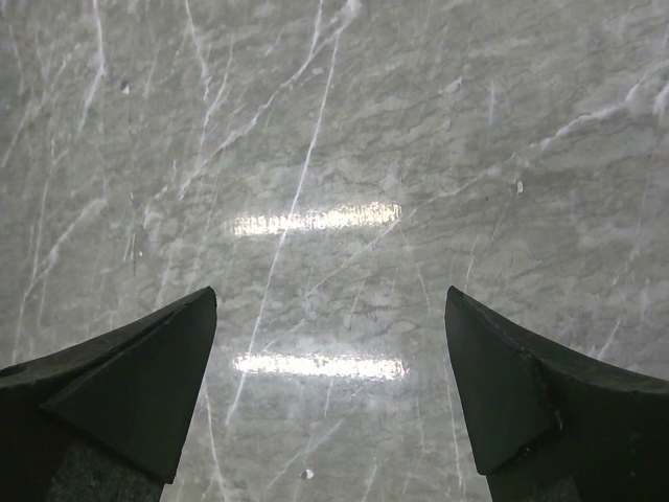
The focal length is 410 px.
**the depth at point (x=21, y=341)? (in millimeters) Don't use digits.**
four hundred forty-five millimetres

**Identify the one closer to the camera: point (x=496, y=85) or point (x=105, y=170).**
point (x=496, y=85)

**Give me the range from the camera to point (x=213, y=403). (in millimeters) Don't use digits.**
three hundred fifty-two millimetres

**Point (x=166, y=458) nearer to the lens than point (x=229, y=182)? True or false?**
true

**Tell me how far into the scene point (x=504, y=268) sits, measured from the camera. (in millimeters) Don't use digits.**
two hundred seventy millimetres

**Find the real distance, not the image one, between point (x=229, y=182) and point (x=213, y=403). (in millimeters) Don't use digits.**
one hundred ninety millimetres

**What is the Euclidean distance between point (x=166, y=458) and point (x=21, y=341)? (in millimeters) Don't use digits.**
four hundred fifty-five millimetres

